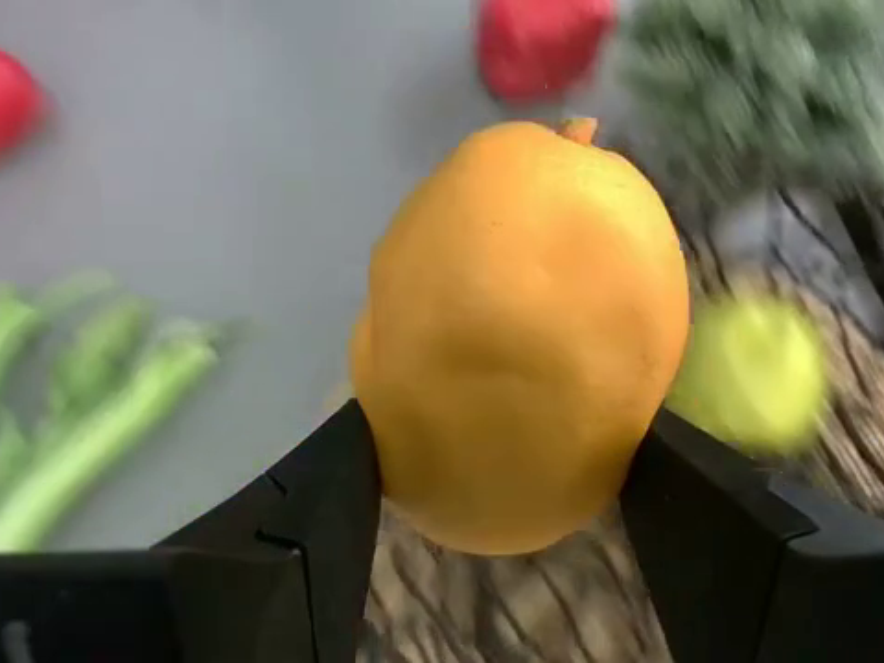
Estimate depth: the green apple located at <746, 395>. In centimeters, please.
24.3 centimeters.

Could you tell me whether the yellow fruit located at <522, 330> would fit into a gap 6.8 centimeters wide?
Yes.

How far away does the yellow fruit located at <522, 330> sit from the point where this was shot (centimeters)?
8.4 centimeters.

